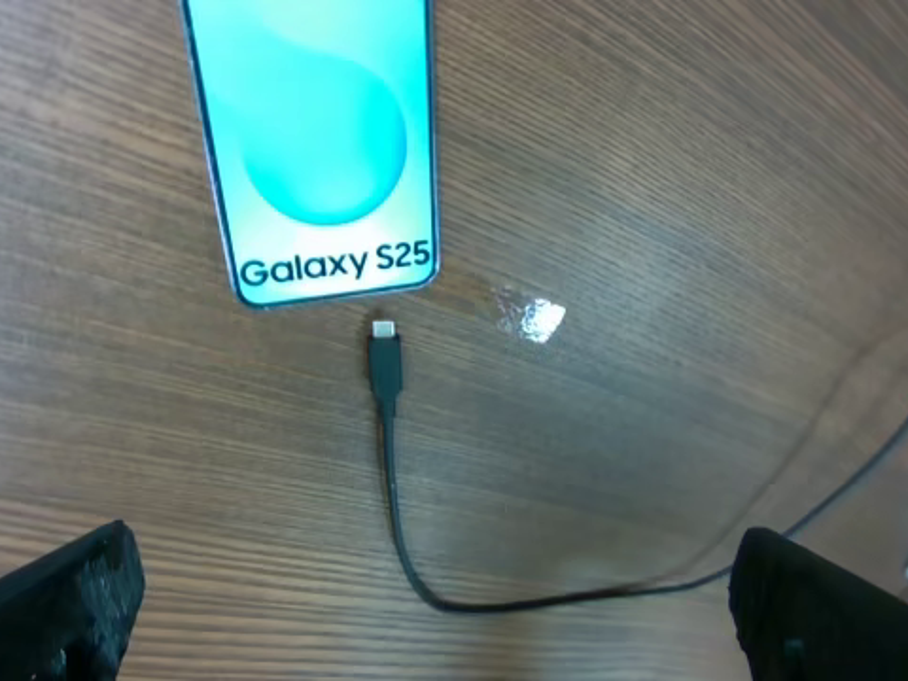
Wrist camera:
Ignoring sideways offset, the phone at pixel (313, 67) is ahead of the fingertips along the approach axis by 0.126 m.
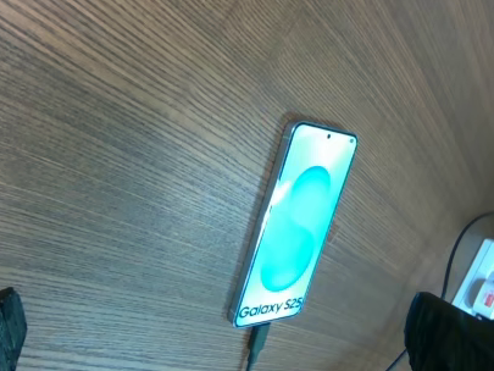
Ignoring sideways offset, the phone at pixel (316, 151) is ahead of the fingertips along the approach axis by 0.166 m.
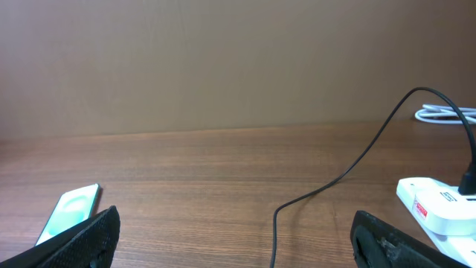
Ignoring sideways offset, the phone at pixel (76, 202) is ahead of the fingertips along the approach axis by 0.257 m.
